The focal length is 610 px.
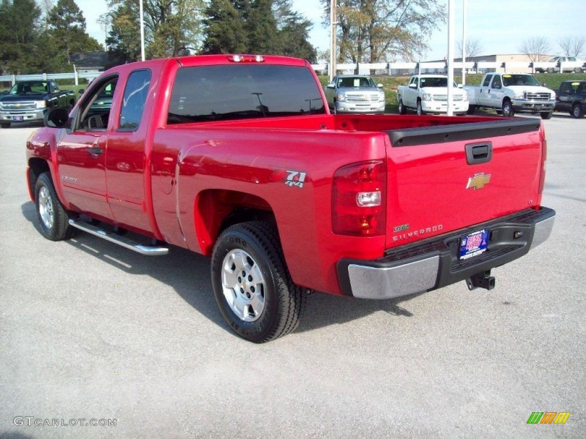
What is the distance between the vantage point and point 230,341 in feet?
14.1

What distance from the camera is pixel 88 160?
5.69m

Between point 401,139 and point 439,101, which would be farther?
point 439,101

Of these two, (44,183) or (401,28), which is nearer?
(44,183)

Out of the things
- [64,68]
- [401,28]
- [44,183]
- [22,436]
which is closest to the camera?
[22,436]

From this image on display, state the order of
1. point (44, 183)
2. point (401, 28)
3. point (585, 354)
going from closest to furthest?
point (585, 354) < point (44, 183) < point (401, 28)

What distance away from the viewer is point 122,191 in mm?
5227

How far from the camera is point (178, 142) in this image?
4504mm

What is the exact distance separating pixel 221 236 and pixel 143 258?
2.33 metres

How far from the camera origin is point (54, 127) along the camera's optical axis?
21.0ft

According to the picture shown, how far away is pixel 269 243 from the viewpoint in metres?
3.95

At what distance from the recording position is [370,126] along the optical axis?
588cm

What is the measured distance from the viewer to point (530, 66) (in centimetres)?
4641

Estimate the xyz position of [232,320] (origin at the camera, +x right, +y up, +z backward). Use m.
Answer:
(-0.44, -0.74, -4.38)

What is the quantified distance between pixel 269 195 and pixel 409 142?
92cm

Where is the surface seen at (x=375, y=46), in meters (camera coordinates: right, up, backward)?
(7.47, 15.74, -55.03)

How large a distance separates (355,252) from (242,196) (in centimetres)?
117

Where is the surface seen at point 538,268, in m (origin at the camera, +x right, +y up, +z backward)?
(2.32, -0.47, -5.72)

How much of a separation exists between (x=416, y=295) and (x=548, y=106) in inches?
911

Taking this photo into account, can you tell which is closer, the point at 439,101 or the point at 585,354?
the point at 585,354

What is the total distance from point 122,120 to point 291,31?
73556 mm

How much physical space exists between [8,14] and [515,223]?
72.8 meters

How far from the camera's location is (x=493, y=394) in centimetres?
350
